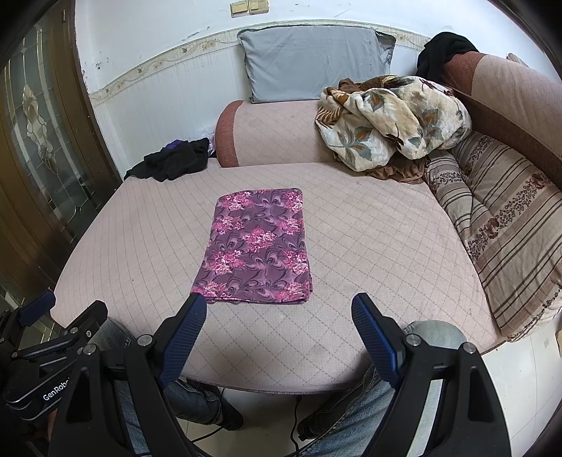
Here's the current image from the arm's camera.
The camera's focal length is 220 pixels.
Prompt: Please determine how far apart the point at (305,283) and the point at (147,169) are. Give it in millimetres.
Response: 913 millimetres

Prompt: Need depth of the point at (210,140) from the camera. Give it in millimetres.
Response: 852 millimetres

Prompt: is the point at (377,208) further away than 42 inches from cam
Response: no

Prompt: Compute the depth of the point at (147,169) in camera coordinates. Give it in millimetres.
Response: 850 millimetres

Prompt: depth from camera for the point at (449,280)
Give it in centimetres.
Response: 35.2 centimetres

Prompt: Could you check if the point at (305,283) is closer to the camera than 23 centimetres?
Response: no

